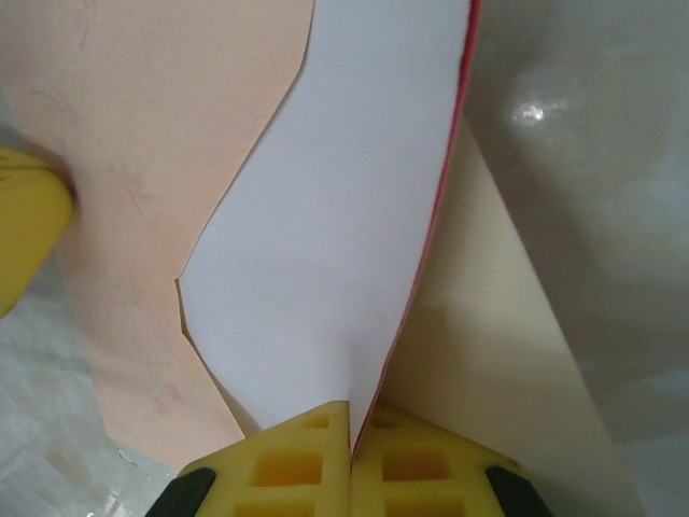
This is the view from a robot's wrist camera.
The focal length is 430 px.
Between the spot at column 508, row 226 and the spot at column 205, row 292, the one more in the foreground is the spot at column 508, row 226.
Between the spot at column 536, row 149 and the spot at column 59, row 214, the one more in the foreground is the spot at column 536, row 149.
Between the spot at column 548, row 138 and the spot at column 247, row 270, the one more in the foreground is the spot at column 548, row 138.
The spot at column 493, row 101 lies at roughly 6.6 centimeters from the camera.
